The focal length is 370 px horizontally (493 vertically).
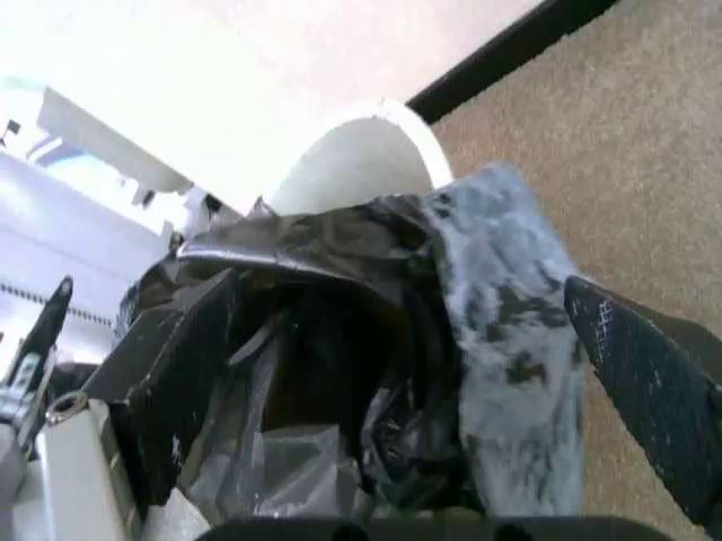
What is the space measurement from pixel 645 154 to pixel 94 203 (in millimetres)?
1443

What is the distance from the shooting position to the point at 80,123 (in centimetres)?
96.7

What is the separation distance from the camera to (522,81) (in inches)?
20.47

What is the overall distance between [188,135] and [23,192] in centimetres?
79.4

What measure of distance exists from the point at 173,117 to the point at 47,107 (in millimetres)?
549

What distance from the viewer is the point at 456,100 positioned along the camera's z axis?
0.588 m

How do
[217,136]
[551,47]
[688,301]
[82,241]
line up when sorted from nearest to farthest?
[688,301] < [551,47] < [217,136] < [82,241]

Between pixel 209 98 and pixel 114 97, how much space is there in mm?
178

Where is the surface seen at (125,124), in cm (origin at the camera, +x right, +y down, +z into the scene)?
(-44.9, -21.4, 70.0)

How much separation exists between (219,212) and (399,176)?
1056 millimetres

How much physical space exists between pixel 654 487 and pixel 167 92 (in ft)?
2.509

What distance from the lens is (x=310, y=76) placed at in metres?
0.584

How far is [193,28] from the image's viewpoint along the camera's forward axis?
53.6 centimetres

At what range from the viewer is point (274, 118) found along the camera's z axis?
656 millimetres

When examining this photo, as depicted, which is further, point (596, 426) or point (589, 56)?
point (589, 56)

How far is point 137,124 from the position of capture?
2.284ft

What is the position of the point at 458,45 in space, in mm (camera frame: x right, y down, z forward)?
(145, -246, 526)

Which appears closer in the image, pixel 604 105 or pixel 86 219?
pixel 604 105

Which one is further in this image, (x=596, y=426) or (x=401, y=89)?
(x=401, y=89)

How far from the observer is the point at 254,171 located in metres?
0.775

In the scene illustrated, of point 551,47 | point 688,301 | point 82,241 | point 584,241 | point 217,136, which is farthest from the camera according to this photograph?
point 82,241

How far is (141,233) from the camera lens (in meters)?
1.274

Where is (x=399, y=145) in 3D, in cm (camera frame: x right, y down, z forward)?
(3.0, -6.8, 26.3)
